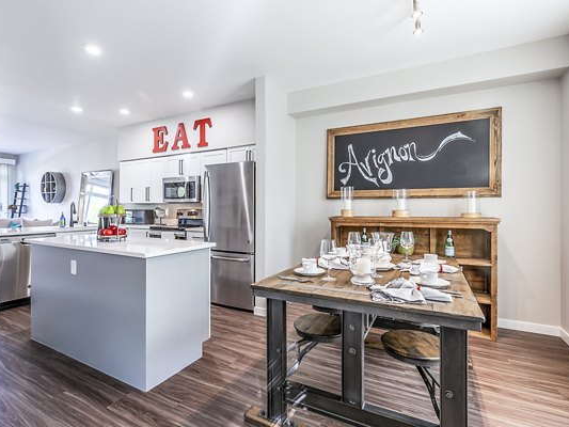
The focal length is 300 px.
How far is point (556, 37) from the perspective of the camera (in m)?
2.77

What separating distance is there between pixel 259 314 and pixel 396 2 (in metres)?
3.23

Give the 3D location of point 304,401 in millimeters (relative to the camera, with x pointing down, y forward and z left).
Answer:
(1026, 1651, -107)

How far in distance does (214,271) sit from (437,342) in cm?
281

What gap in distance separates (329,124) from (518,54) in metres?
1.93

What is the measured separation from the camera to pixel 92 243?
94.6 inches

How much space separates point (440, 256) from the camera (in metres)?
3.30

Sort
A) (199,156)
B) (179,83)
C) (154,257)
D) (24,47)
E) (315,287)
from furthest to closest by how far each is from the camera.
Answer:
(199,156), (179,83), (24,47), (154,257), (315,287)

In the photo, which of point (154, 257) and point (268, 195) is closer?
point (154, 257)

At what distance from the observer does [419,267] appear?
6.61 ft

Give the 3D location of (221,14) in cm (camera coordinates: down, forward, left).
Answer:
(-155, 232, 49)

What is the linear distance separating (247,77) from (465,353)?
3274 mm

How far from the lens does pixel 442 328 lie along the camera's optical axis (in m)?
1.28

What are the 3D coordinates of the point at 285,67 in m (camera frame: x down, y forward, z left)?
(-1.56, 3.24, -0.01)

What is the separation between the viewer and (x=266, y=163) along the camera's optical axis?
11.4ft

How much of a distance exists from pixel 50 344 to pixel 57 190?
5.58 m

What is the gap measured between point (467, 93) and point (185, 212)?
12.7 ft

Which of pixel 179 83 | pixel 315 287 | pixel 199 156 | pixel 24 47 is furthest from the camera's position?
pixel 199 156

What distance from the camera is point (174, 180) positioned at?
464cm

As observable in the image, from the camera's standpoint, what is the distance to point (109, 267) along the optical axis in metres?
2.14

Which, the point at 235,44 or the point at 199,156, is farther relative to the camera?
the point at 199,156

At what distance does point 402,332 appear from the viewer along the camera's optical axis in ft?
6.18

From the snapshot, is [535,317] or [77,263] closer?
[77,263]
